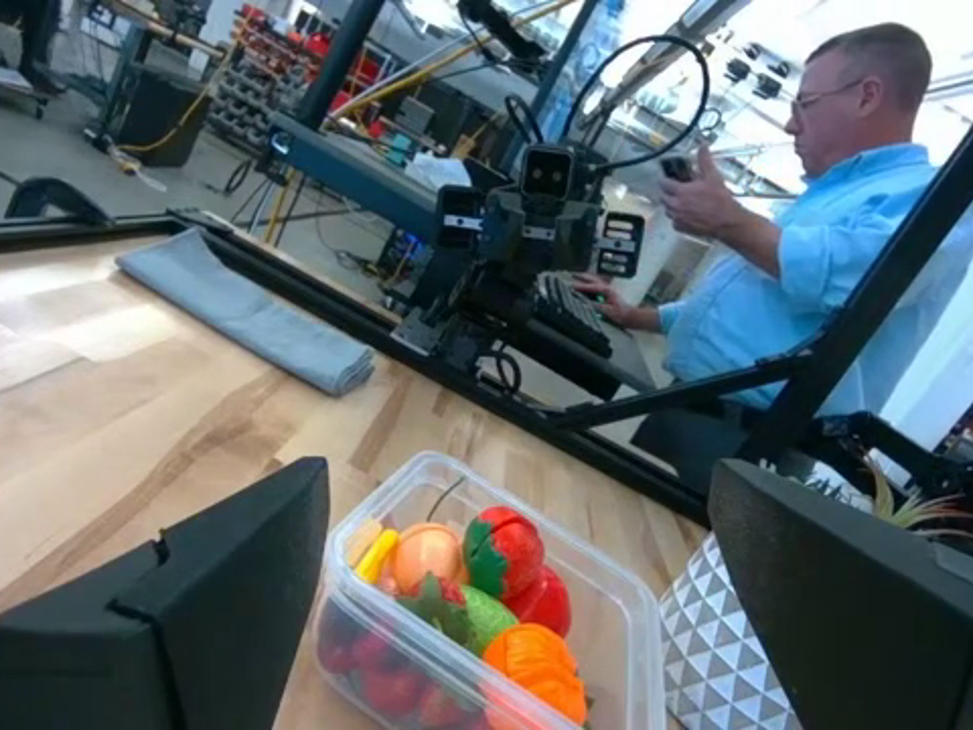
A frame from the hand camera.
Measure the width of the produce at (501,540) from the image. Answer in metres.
0.044m.
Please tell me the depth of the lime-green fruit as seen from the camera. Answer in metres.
0.325m.
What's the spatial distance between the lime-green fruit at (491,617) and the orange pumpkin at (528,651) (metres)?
0.028m.
